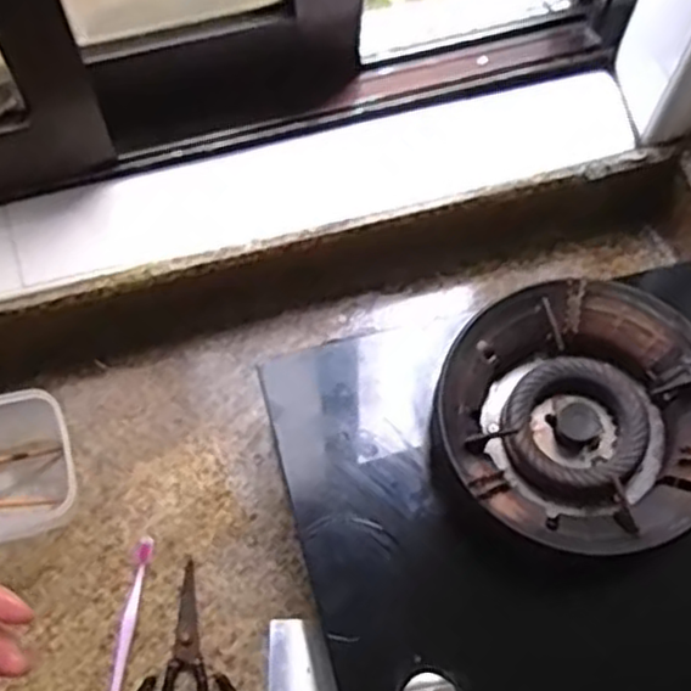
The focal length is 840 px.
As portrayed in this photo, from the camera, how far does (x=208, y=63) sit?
797mm

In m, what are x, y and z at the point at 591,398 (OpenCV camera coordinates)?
(0.202, 0.046, 0.691)

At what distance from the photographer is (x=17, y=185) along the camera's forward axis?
78.3 centimetres

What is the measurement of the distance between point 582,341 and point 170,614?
41.9cm

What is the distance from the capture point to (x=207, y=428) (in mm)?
783

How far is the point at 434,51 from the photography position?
2.875 feet

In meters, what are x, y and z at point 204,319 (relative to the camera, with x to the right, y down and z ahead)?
(-0.137, -0.021, 0.838)

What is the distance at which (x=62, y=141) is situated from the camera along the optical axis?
0.76m

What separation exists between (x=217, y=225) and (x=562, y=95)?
0.36m

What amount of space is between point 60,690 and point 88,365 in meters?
0.30

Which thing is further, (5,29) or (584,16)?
(584,16)

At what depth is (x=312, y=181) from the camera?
86.8 centimetres

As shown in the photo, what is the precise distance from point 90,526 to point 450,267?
432mm

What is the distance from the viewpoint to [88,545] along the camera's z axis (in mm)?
730

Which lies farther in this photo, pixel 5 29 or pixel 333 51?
pixel 333 51

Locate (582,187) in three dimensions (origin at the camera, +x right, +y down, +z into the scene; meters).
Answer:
(0.226, -0.145, 0.837)

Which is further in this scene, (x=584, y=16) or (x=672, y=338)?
(x=584, y=16)

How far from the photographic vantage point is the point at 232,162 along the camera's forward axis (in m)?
0.83

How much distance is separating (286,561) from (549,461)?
244 mm

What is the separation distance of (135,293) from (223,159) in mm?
152

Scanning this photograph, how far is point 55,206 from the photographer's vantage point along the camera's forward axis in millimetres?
803
